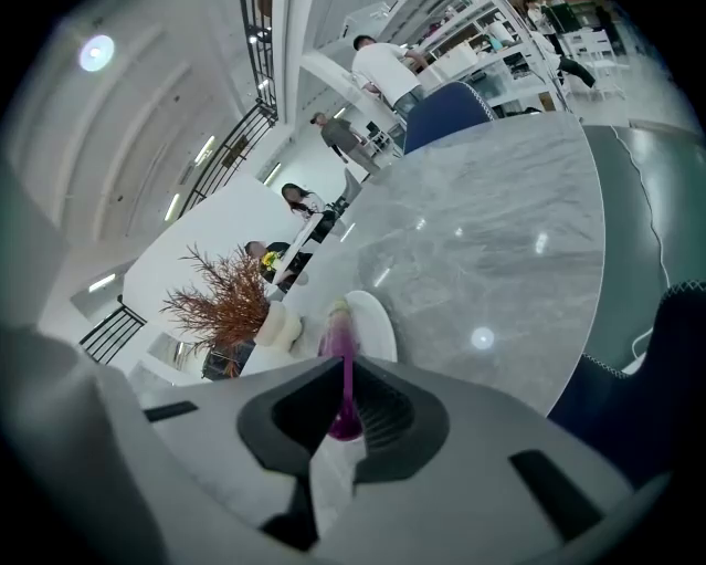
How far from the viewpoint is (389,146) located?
17.799ft

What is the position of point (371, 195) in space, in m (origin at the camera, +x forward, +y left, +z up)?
(0.482, -0.059, 0.271)

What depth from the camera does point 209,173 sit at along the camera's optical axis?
313.4 centimetres

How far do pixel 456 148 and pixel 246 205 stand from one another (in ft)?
10.446

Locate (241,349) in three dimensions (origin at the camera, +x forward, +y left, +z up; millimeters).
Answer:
(2612, 2030, -1243)

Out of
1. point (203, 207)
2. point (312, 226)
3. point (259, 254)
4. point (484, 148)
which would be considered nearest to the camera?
point (484, 148)

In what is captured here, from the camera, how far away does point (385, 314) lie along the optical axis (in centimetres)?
17.7

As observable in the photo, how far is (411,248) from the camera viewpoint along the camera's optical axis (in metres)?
0.217

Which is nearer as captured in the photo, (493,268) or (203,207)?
(493,268)

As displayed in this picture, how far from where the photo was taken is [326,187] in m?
4.848

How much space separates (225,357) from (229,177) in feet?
14.474

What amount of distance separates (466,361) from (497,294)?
5.6cm

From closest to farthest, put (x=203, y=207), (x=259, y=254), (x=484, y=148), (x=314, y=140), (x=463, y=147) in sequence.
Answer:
(x=484, y=148) < (x=463, y=147) < (x=259, y=254) < (x=203, y=207) < (x=314, y=140)

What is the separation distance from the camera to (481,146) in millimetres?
189

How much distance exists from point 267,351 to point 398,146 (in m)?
2.724

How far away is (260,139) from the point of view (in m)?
3.316

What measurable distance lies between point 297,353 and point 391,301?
0.238 meters

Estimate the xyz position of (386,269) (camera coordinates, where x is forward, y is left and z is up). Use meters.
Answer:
(0.239, -0.048, 0.019)

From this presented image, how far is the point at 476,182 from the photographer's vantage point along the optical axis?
171 mm

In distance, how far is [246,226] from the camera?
255.7 cm

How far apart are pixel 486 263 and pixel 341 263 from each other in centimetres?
29.1

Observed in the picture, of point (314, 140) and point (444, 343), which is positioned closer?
point (444, 343)

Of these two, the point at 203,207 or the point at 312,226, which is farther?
the point at 203,207
